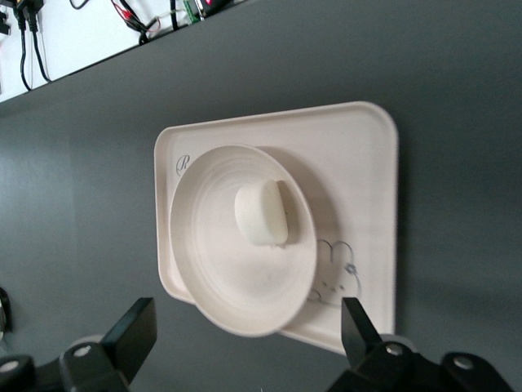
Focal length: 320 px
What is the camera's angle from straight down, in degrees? around 36°
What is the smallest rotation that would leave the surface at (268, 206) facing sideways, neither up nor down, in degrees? around 24°
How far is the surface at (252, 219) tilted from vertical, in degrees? around 72°
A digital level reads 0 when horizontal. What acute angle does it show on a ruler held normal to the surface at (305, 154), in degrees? around 88°
